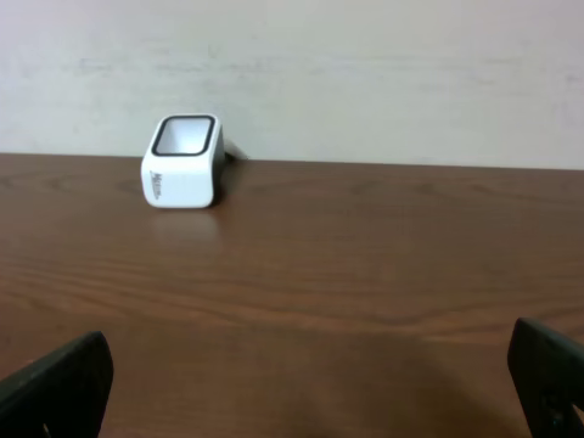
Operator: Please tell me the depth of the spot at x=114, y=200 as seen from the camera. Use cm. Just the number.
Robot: 52.7
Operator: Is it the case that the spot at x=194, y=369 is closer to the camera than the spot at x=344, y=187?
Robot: yes
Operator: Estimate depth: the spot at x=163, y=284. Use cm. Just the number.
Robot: 37.8
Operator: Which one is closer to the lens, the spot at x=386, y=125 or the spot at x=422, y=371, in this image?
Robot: spot at x=422, y=371
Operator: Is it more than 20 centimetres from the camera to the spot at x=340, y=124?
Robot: yes
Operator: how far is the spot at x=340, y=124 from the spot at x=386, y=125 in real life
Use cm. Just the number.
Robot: 6.7
